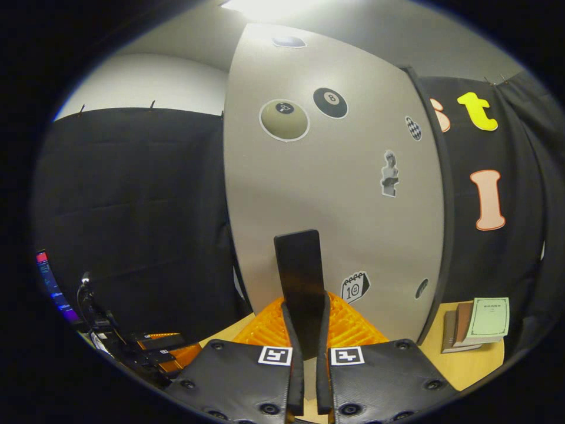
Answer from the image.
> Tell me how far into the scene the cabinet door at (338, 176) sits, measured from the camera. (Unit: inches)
6.4 inches
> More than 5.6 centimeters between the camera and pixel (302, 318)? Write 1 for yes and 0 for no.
1
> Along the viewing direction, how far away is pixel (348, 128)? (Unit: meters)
0.164 meters
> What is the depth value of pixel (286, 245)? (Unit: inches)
4.8 inches
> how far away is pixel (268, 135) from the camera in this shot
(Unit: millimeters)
139 millimeters
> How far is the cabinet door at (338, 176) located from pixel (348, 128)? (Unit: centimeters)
6.3 centimeters
